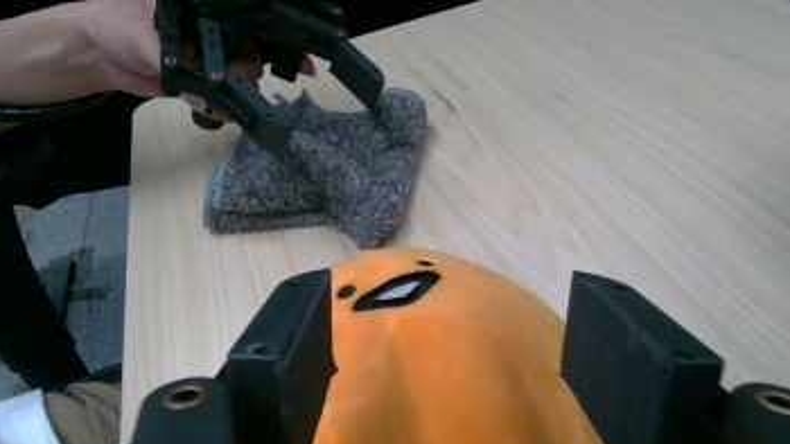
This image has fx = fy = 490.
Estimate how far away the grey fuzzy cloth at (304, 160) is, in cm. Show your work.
Real size ≈ 12.6 cm
Opposite edges: (227, 153), (415, 172)
Size in the image = √((415 − 227)² + (172 − 153)²) = 189 px
Distance = focal length × real size / size in the image = 490 × 12.6 / 189 = 32.7 cm
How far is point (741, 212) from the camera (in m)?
0.280
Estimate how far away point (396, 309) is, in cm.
13.6
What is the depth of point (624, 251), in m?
0.274
